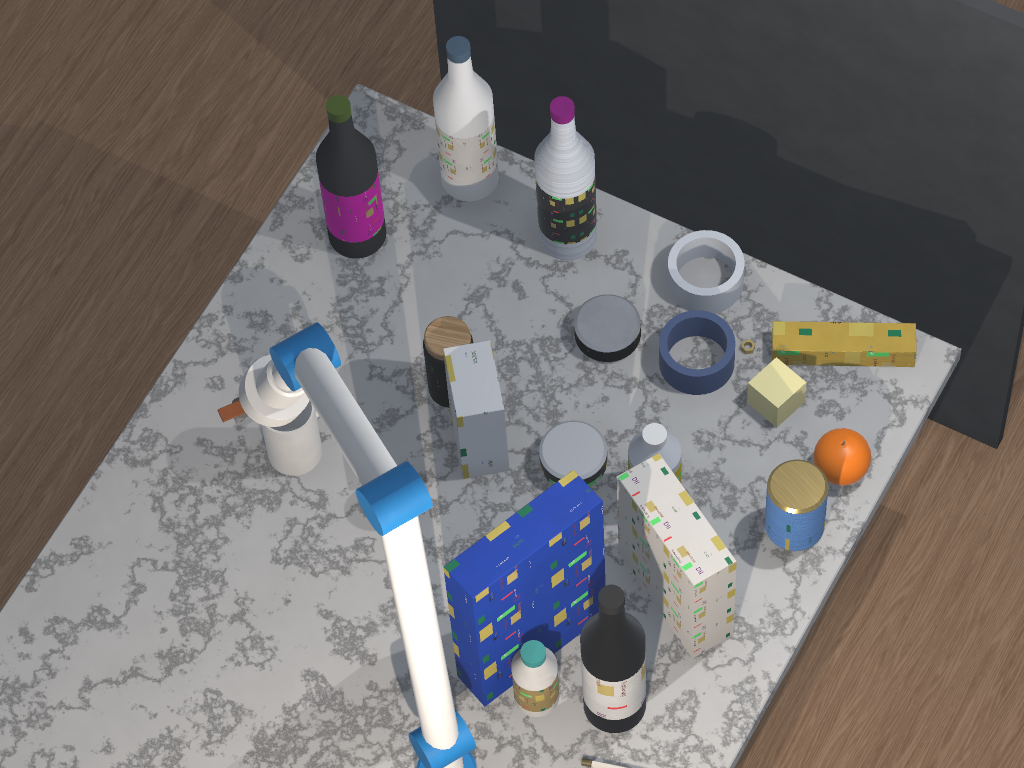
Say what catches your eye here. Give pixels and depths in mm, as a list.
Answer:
- can (573, 452): 4185 mm
- bottle (535, 679): 3968 mm

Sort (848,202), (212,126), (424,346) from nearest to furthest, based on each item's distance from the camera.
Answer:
(424,346) < (848,202) < (212,126)

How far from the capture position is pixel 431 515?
4.190 m

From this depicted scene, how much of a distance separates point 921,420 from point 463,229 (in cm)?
65.0

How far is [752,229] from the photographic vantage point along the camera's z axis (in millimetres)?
4745

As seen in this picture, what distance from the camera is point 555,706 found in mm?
4054

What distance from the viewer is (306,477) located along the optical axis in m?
4.223

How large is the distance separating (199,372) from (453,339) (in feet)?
1.187

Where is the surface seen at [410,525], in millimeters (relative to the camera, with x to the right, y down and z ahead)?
(-104, 145, 3450)

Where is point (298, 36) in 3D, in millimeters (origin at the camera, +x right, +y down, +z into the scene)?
(-337, -549, 5312)

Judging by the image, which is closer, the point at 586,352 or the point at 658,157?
the point at 586,352

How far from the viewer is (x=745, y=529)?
416.3 centimetres

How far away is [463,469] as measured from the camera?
419.0cm

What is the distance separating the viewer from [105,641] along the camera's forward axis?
4123mm

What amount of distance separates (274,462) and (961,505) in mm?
1153

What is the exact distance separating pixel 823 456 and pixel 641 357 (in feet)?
0.947

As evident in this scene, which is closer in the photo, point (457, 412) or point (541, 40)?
point (457, 412)

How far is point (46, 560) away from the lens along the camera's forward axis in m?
4.180
